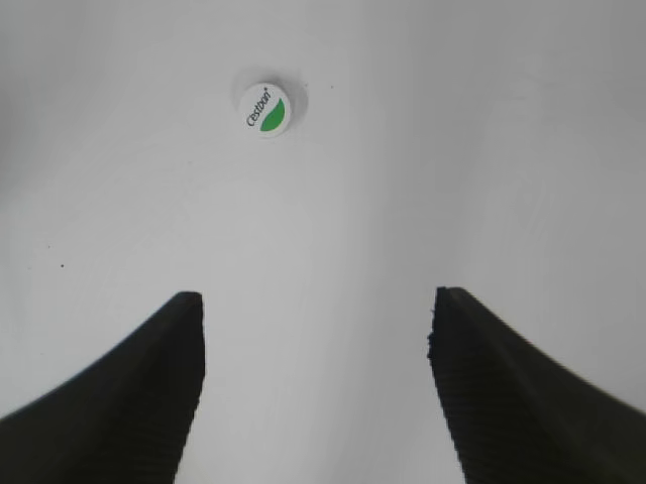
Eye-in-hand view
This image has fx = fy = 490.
pixel of the cap = (x=264, y=108)
the spot at (x=248, y=401) observed depth = 34 centimeters
